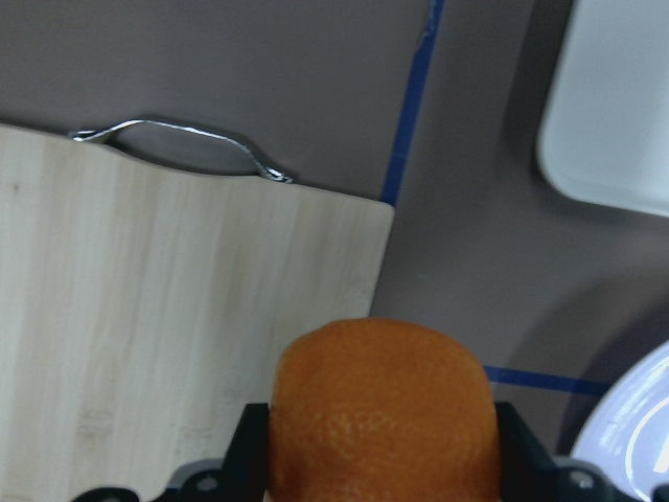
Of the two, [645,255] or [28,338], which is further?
[645,255]

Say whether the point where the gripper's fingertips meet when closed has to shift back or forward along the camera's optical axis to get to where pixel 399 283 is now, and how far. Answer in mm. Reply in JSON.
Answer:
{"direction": "forward", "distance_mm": 132}

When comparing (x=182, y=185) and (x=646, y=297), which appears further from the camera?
(x=646, y=297)

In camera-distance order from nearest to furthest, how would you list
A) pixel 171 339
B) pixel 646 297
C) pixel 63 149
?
pixel 63 149 → pixel 171 339 → pixel 646 297

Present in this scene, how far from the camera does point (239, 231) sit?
0.272m

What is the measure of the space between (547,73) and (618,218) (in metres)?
0.098

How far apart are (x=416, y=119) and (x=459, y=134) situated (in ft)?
0.086

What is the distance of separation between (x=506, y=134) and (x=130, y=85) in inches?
8.23

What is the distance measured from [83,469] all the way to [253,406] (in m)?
0.208

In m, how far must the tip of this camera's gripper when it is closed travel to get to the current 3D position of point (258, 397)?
0.149

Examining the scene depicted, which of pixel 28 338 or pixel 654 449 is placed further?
pixel 654 449

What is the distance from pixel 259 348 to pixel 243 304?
0.094 feet

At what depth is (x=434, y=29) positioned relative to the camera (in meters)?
0.263

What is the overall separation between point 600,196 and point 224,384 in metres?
0.247

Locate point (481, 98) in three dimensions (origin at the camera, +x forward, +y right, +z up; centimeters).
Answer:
(27.3, 8.1, 8.7)

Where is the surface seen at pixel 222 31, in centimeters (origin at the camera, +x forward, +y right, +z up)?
(25.5, -6.1, 11.6)

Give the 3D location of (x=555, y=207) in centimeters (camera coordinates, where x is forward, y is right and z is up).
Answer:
(29.0, 13.0, 2.7)

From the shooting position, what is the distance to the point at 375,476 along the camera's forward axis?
0.115 meters

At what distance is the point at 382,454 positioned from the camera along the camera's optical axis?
0.117 m

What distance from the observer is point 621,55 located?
26.9 cm

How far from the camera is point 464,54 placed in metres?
0.267

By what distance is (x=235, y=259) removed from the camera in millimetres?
275

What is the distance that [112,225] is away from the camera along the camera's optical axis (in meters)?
0.265

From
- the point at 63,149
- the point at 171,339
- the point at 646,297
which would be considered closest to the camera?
the point at 63,149

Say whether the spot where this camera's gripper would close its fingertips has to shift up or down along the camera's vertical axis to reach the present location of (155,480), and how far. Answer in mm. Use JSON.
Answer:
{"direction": "down", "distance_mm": 83}

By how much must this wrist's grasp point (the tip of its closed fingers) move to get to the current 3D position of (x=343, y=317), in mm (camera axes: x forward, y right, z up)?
(127, -9, 19)

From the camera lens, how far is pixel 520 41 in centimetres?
26.7
